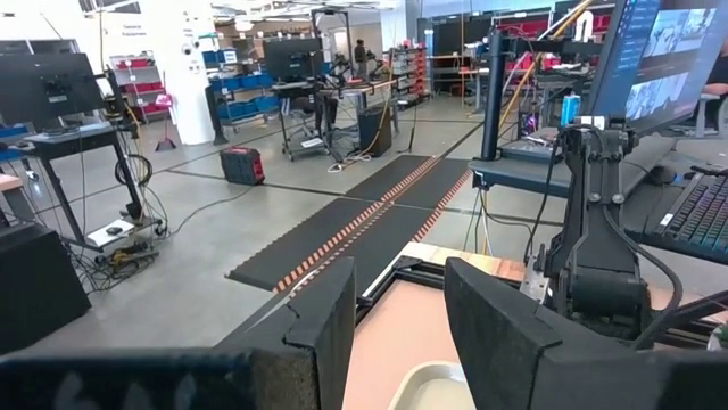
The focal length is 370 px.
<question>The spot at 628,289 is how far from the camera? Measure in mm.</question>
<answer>about 368 mm</answer>
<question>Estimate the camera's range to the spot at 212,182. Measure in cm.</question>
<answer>about 493.5 cm</answer>
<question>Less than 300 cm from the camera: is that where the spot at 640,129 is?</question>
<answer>yes</answer>
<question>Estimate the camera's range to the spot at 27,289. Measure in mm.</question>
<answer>about 2119 mm</answer>
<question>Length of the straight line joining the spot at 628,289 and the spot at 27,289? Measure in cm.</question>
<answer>about 287.1 cm</answer>
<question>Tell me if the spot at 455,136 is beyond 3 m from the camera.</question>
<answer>yes</answer>
